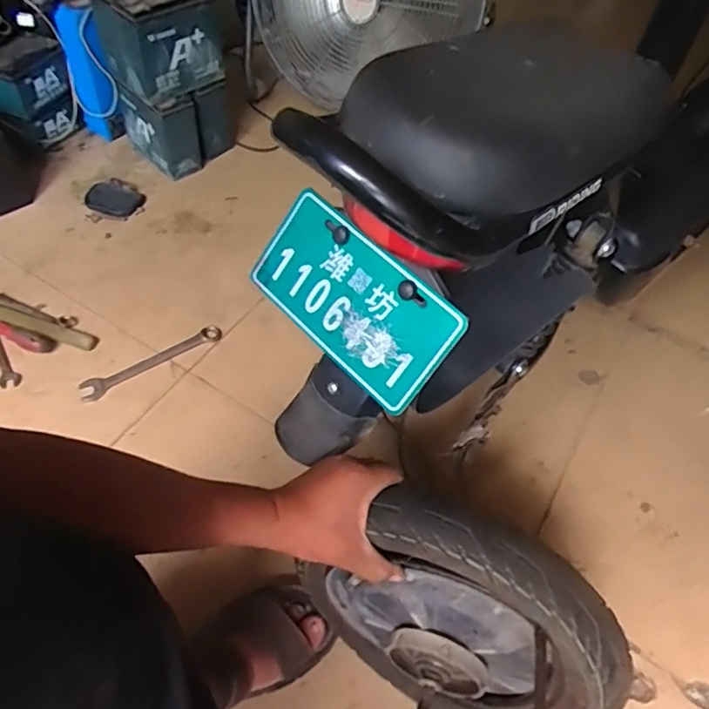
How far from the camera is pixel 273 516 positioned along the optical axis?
0.506 meters

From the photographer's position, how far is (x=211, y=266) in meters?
1.121

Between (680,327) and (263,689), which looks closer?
(263,689)

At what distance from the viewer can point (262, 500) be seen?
1.671ft

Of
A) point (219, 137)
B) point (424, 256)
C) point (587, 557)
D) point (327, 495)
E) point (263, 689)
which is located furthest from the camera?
point (219, 137)

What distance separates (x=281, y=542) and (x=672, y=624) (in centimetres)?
62.4

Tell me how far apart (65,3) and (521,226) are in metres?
1.176

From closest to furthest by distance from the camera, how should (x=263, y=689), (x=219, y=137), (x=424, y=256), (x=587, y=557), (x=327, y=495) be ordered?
1. (x=424, y=256)
2. (x=327, y=495)
3. (x=263, y=689)
4. (x=587, y=557)
5. (x=219, y=137)

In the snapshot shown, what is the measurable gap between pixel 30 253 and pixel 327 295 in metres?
0.892

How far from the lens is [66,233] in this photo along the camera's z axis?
1.152 metres

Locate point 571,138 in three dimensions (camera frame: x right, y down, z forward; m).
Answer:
(0.149, -0.149, 0.404)

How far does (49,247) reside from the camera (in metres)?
1.141

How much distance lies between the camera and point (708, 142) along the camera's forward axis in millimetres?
1028

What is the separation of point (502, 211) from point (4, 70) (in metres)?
1.185

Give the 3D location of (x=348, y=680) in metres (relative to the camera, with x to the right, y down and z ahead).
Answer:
(-0.007, 0.405, 0.730)

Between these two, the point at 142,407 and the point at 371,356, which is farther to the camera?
the point at 142,407

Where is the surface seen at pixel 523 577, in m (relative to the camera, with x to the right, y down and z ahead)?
(0.135, 0.177, 0.467)

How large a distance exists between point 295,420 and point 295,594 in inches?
11.19

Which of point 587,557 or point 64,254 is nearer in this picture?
point 587,557

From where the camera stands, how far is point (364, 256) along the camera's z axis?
1.521 feet

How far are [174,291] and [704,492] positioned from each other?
958 millimetres

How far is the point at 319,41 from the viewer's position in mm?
1270

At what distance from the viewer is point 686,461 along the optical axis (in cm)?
97.3
